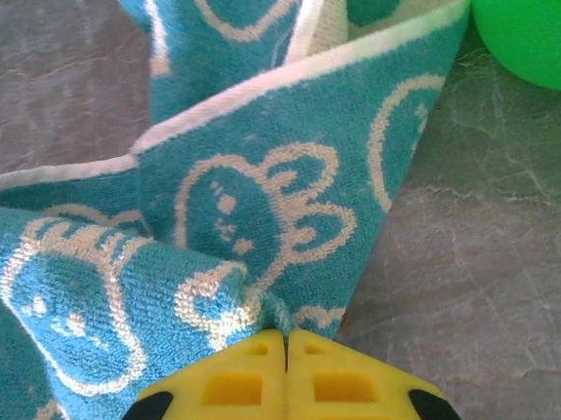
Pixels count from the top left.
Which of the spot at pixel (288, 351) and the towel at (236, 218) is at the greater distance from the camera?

towel at (236, 218)

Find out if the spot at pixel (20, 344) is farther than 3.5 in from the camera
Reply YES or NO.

YES.

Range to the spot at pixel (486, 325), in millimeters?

139

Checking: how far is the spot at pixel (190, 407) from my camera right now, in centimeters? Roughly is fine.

6

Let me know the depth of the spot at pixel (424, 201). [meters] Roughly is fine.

0.14

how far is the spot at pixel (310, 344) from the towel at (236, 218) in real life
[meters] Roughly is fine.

0.06

